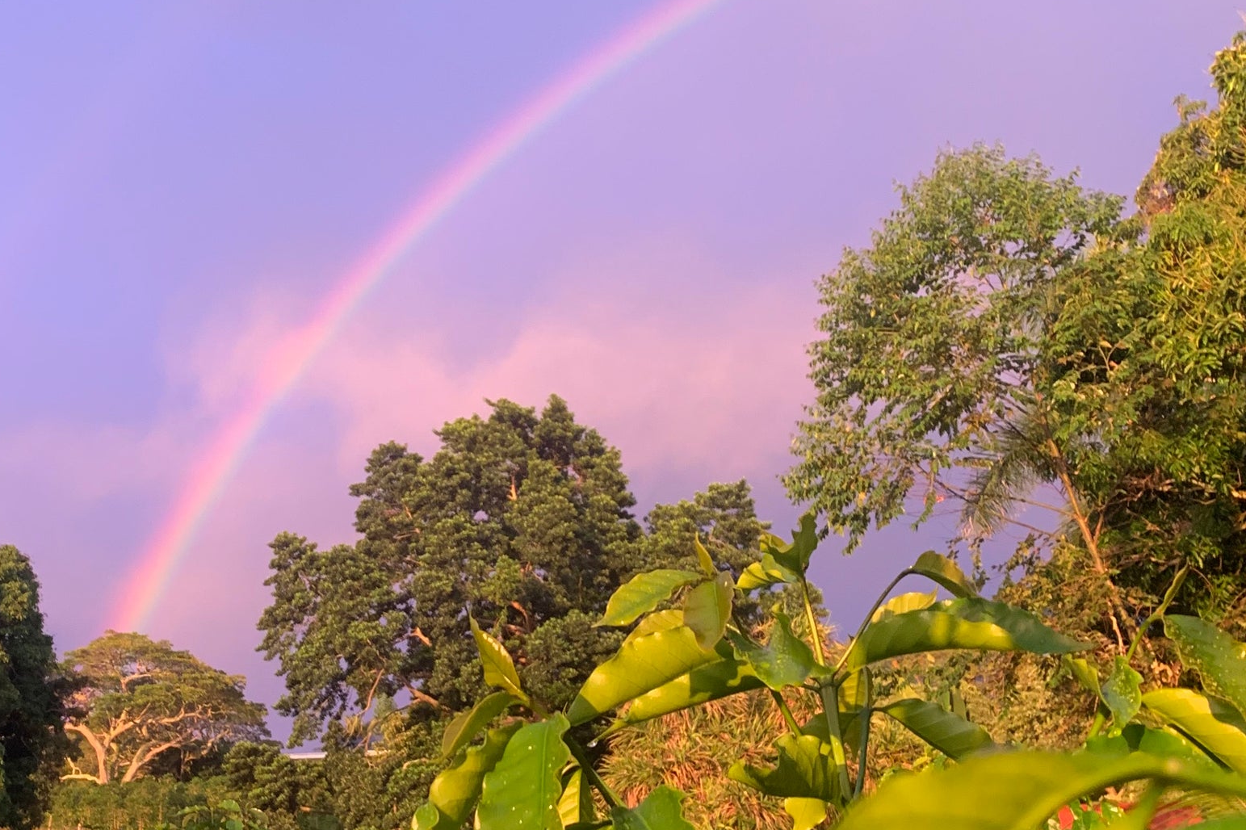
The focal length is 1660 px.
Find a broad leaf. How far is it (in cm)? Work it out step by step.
Pixel: (956, 631)
Opposite edges: (855, 635), (1081, 642)
Apparent span = sqrt((1081 - 855)^2 + (642 - 635)^2) = 226 px
True span ≈ 11.0 cm
Distance from the camera = focal length * true span / apparent span = 1660 * 11.0 / 226 = 80.8 cm
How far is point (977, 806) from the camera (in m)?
0.348
